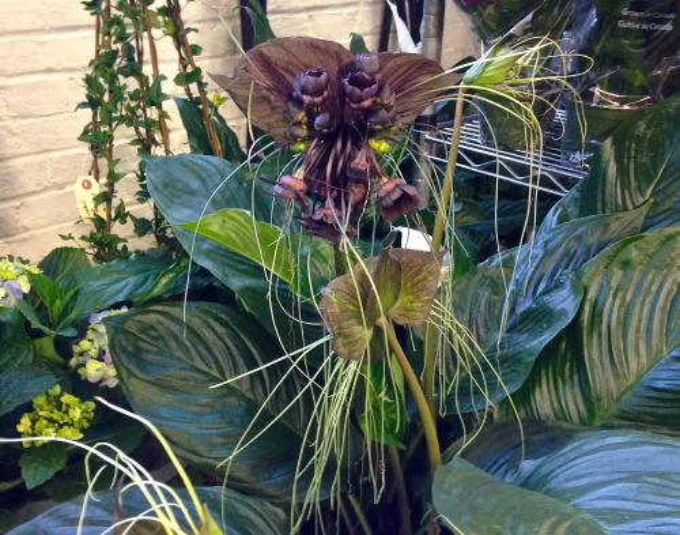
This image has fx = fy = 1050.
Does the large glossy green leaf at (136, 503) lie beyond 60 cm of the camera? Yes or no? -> Yes
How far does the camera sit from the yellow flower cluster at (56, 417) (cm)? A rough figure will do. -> Somewhere near 135 cm.
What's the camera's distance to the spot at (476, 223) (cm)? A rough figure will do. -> The spot at (476, 223) sits about 163 cm away.
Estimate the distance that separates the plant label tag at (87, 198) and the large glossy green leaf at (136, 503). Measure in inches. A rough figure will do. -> roughly 23 in
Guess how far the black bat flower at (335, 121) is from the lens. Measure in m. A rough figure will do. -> I'd say 0.92 m.
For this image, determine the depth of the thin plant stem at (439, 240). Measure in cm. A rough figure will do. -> It's about 106 cm away.
